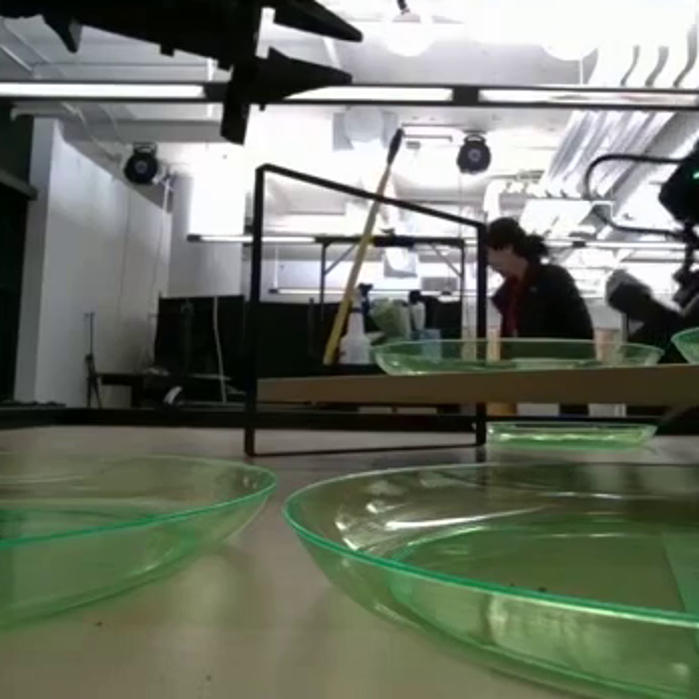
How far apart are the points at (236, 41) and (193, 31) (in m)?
0.052
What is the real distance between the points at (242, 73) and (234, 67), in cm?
1.7
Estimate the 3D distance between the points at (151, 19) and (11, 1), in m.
0.095
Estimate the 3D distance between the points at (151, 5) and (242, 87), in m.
0.085
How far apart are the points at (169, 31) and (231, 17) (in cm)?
4.8
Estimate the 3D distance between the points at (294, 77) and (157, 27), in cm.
10.4
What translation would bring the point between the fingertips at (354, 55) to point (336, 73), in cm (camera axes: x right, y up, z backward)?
-1.6, -1.3, -0.5
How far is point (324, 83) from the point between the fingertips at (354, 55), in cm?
3.4
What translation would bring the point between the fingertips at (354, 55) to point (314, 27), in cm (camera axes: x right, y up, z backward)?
-2.6, 0.4, 4.1
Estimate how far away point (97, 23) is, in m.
0.477
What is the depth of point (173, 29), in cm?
48.2
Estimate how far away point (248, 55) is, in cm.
52.7
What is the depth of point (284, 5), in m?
0.477
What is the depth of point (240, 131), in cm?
55.0
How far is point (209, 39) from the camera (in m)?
0.490
